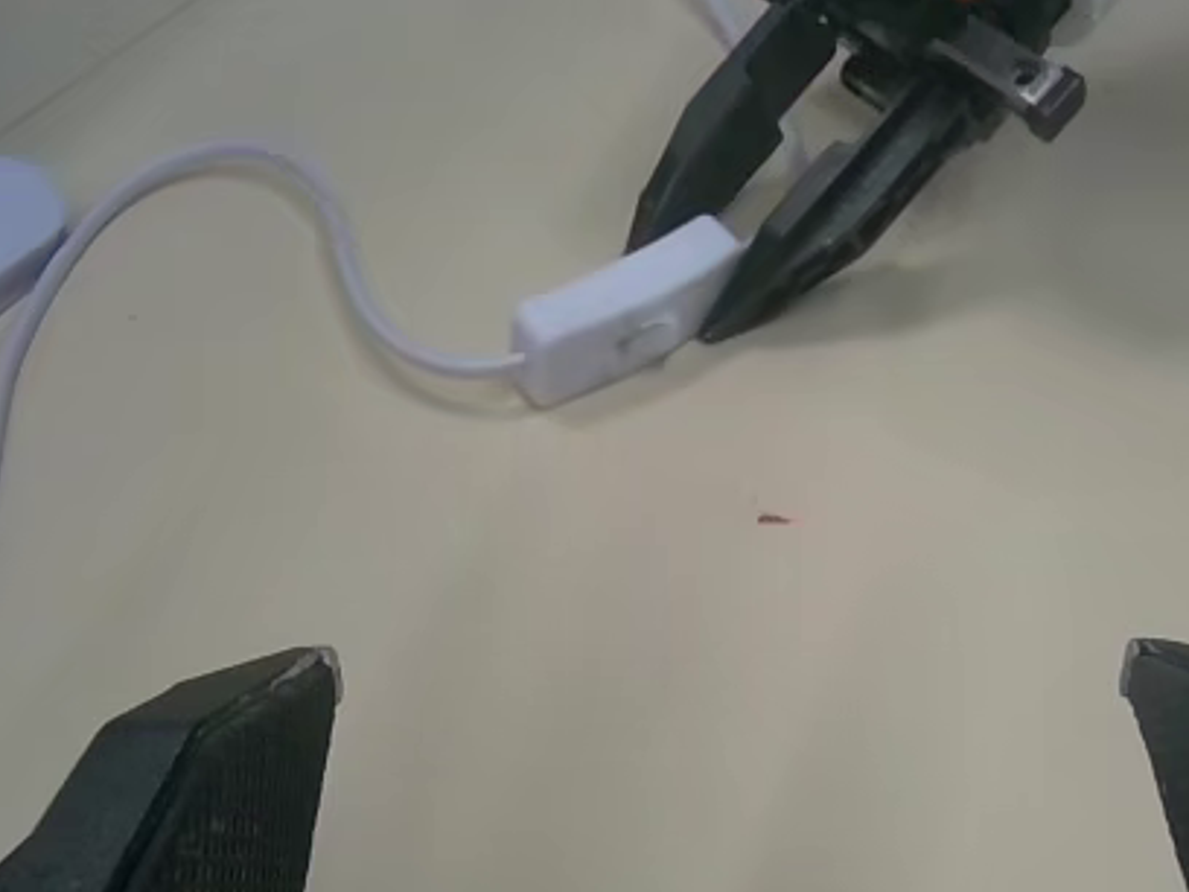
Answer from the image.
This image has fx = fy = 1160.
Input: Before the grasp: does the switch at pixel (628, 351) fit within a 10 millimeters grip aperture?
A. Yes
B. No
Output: B
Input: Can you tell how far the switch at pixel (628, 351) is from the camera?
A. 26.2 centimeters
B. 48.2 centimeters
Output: A
